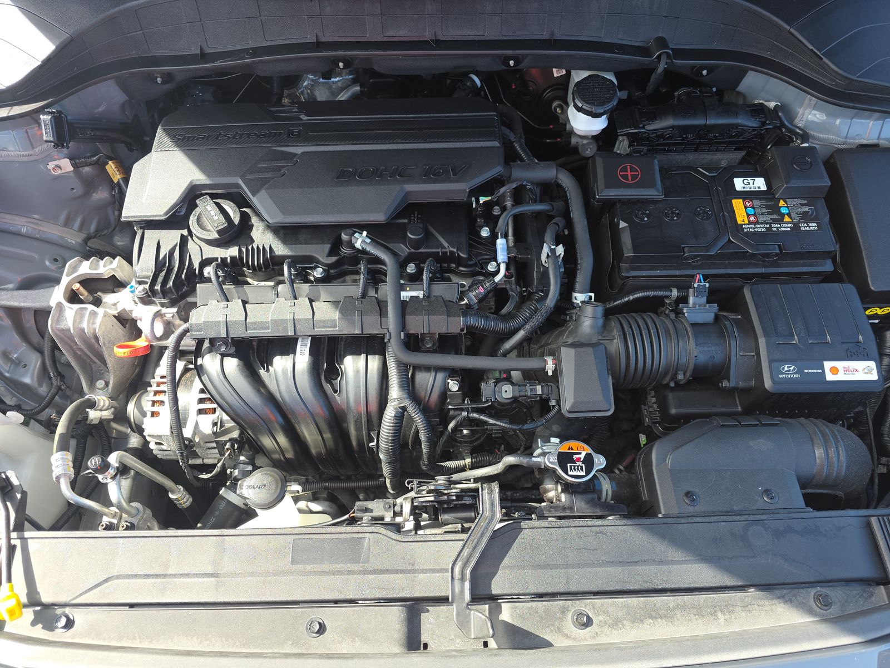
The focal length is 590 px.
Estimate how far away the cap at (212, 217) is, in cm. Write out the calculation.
Edges: (188, 220), (240, 220)
Real span ≈ 6.2 cm
Span in the image = 240 − 188 = 52 px
Distance from the camera = focal length × real span / span in the image = 590 × 6.2 / 52 = 70.3 cm
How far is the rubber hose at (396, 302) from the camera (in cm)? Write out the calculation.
Edges: (351, 235), (553, 371)
Real span ≈ 28.0 cm
Span in the image = √((553 − 351)² + (371 − 235)²) = 244 px
Distance from the camera = focal length × real span / span in the image = 590 × 28.0 / 244 = 67.7 cm
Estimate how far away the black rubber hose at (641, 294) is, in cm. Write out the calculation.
Edges: (606, 302), (678, 294)
Real span ≈ 9.4 cm
Span in the image = √((678 − 606)² + (302 − 294)²) = 72 px
Distance from the camera = focal length × real span / span in the image = 590 × 9.4 / 72 = 77.0 cm
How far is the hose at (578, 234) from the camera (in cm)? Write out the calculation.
Edges: (566, 170), (586, 300)
Real span ≈ 17.2 cm
Span in the image = √((586 − 566)² + (300 − 170)²) = 132 px
Distance from the camera = focal length × real span / span in the image = 590 × 17.2 / 132 = 76.9 cm
